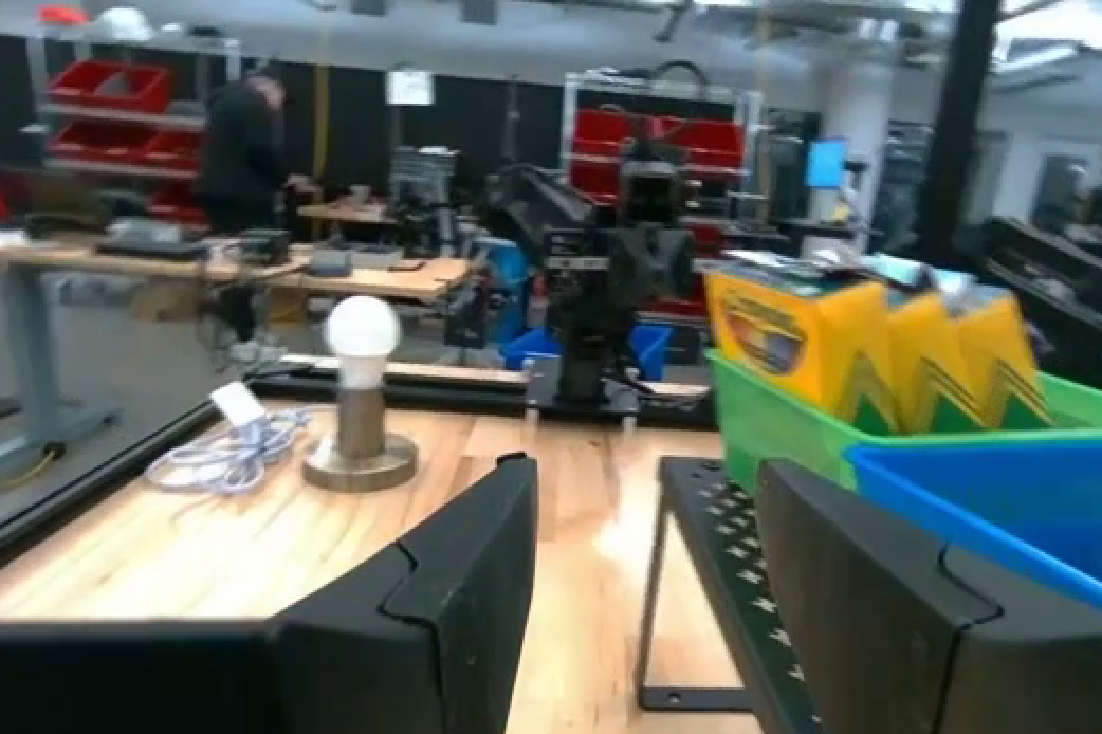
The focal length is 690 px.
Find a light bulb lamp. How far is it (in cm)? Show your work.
Pixel: (360, 460)
Edges: (355, 491), (386, 304)
Size in pixels = sqrt((386 - 355)^2 + (491 - 304)^2) = 190 px
Physical size: about 15.7 cm
Depth = focal length * physical size / size in pixels = 690 * 15.7 / 190 = 57.0 cm
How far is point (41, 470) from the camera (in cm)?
234.7
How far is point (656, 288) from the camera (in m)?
0.55
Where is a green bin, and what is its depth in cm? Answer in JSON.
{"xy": [775, 428], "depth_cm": 26.0}
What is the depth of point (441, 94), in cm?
420.6
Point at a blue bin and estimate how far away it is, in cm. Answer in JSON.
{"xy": [1084, 512], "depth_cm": 23.5}
